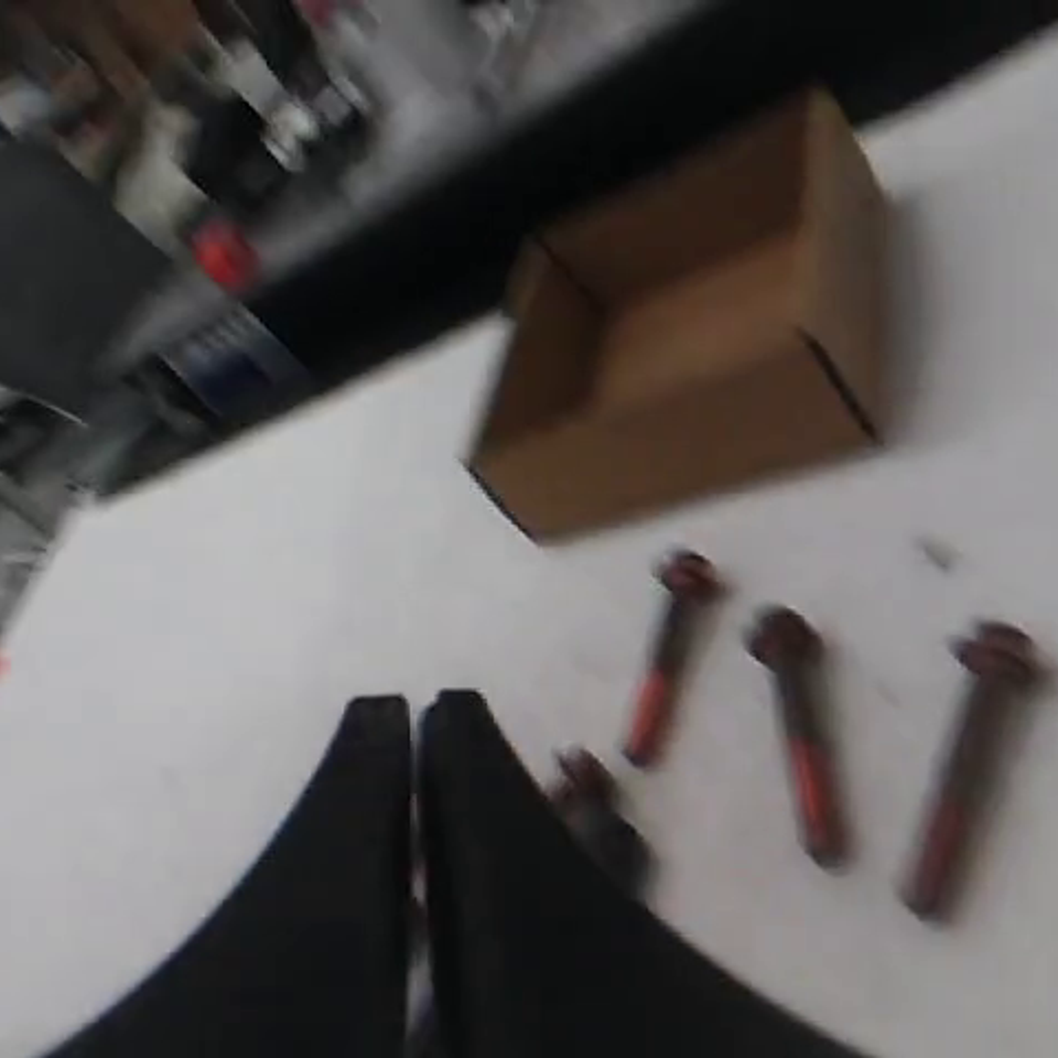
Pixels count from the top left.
For someone behind the camera facing the same way, is the bolt at (783,640) on their right-hand side?
Answer: yes
To centre the bolt at (783,640) in a zoomed-in view, which direction should the image itself be dragged, right or left?
Answer: left
